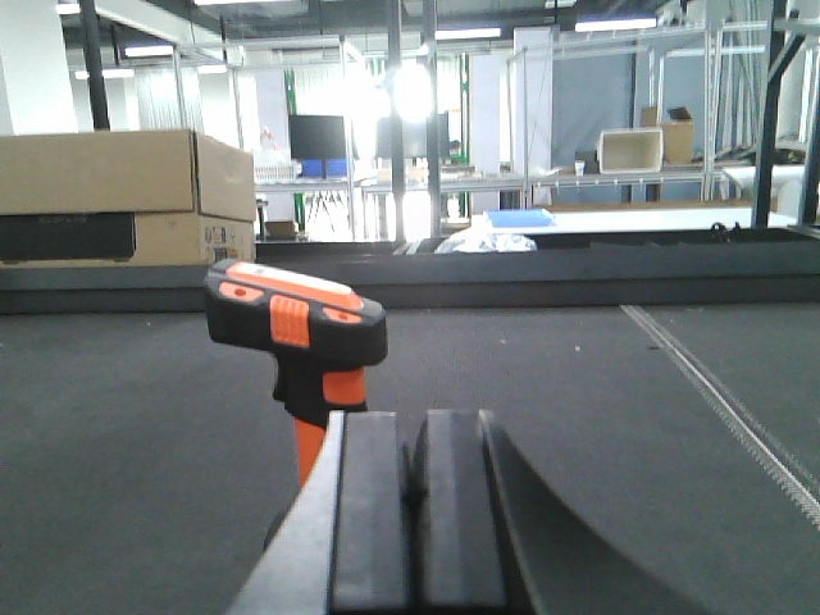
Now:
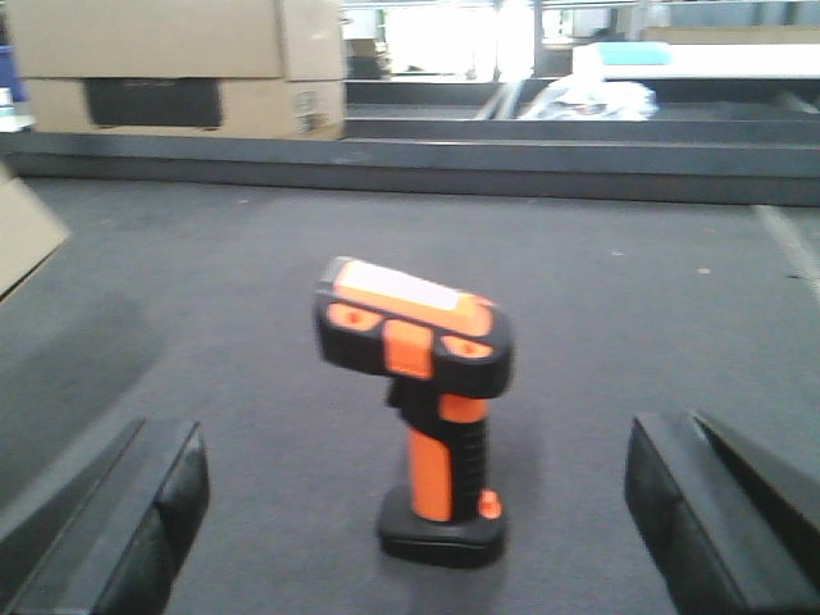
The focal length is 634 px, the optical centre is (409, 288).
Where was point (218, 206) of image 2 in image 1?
[123, 328]
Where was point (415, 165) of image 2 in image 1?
hidden
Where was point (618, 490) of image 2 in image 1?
hidden
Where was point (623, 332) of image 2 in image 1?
[508, 394]
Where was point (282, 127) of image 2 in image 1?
[193, 256]
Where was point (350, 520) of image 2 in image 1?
[237, 553]
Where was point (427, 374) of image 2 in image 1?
[306, 343]
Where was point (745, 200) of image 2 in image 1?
[612, 301]
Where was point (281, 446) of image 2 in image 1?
[169, 501]
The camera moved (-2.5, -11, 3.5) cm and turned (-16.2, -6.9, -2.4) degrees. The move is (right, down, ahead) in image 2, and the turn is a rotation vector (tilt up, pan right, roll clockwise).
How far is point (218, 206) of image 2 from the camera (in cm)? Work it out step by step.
Same point in image 1: (123, 328)
Lens distortion: small
Without the rotation = (123, 328) rotated by (16.2, 6.9, 2.4) degrees = (208, 138)
Shift in y = 138 - 206 = -68 px
Pixels from centre = 138 - 288 = -150 px
Depth = (focal length * move down - pixels from centre * move ahead) / shift = (634 * (-11) - (-150) * 3.5) / (-68) = (-6974 - (-525)) / (-68) = -6449 / (-68) = 94.8 cm
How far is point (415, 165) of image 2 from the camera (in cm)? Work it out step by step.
Same point in image 1: hidden, so can't triangulate
Depth ≈ 93.6 cm
